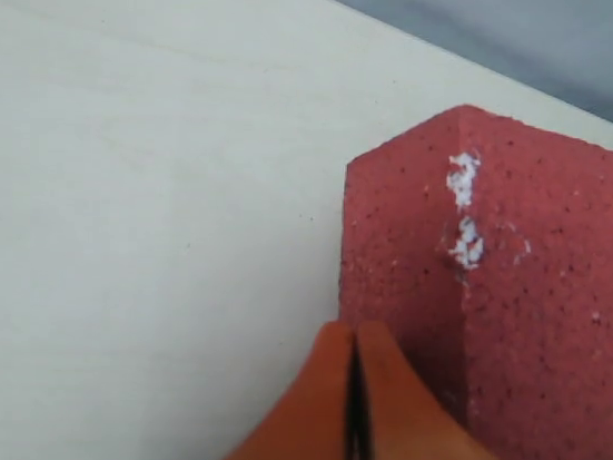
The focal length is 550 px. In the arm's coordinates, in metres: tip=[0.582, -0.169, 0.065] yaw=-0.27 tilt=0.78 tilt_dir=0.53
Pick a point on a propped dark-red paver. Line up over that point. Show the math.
Propped dark-red paver: pixel (562, 342)
Where the gripper would land: (220, 348)
Gap right in the image ≈ 0.045 m
Gap up in the image ≈ 0.004 m
Image right, in the arm's axes = (cos(yaw), sin(yaw)) = (cos(-0.27), sin(-0.27)) = (0.964, -0.267)
Image up, in the arm's axes = (-sin(yaw), cos(yaw)) = (0.267, 0.964)
Move = gap right · image right + gap up · image up = 0.045 · (0.964, -0.267) + 0.004 · (0.267, 0.964) = (0.044, -0.008) m
Target = tip + move = (0.582, -0.169) + (0.044, -0.008) = (0.626, -0.177) m
Length of the move = √(0.044² + (-0.008)²) = 0.045 m
Lined up before moving (within 0.02 m)? 0.045 ≥ 0.02, so no
